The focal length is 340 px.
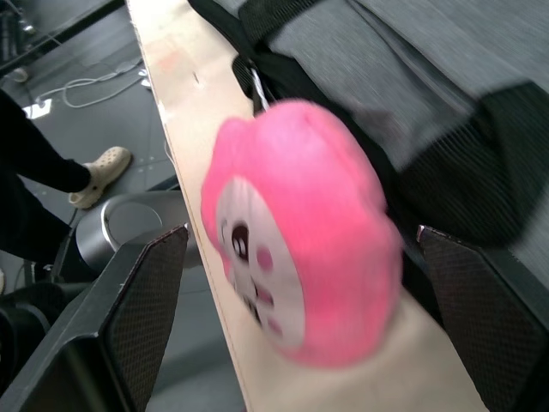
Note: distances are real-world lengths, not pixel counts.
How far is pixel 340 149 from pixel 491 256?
0.052 meters

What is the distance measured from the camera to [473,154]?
0.099 metres

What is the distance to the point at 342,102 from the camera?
134 mm

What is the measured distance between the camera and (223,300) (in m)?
0.158

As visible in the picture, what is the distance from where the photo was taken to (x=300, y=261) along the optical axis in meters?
0.098

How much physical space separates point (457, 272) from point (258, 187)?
0.197 ft

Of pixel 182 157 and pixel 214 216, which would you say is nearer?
pixel 214 216

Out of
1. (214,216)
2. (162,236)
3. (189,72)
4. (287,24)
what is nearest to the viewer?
(162,236)

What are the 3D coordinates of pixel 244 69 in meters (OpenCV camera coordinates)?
(-0.018, -0.079, 0.200)

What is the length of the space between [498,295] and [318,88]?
0.106 m

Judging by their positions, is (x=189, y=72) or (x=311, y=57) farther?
(x=189, y=72)

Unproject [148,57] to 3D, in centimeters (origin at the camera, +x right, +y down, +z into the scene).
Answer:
(-9.0, -10.5, 24.0)

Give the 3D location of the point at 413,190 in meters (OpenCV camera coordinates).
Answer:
(0.047, -0.004, 0.112)

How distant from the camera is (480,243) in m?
0.097

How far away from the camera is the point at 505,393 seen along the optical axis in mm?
67

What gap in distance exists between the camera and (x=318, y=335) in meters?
0.108

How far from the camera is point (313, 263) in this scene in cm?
9.7

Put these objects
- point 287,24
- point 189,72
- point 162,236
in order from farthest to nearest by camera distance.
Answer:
1. point 189,72
2. point 287,24
3. point 162,236

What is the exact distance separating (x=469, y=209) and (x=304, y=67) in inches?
3.63

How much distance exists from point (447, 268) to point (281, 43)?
0.424ft

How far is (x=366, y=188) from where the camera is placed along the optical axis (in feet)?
0.338

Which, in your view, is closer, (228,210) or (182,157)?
(228,210)

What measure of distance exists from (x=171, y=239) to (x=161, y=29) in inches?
8.61
